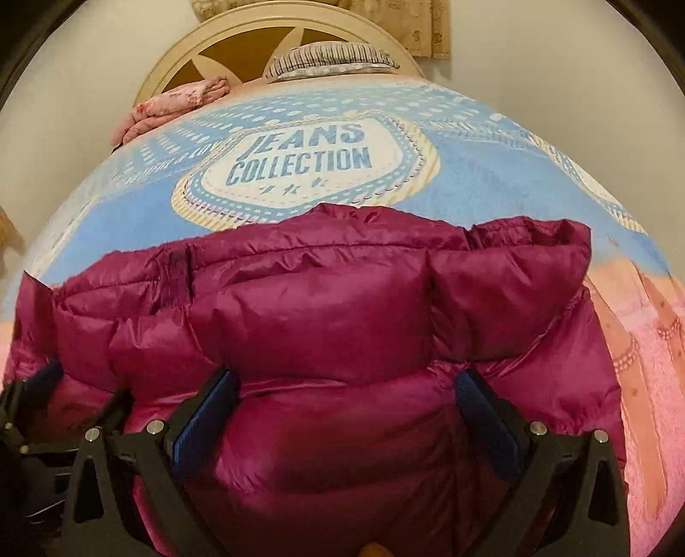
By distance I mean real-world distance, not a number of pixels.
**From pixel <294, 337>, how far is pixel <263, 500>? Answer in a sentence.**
Taking depth into account, pixel <294, 337> and pixel <263, 500> are 7cm apart.

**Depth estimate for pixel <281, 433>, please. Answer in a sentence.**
The camera sees pixel <281, 433> at a depth of 9cm.

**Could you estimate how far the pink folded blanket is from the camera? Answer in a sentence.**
The camera's distance to the pink folded blanket comes out to 68cm.

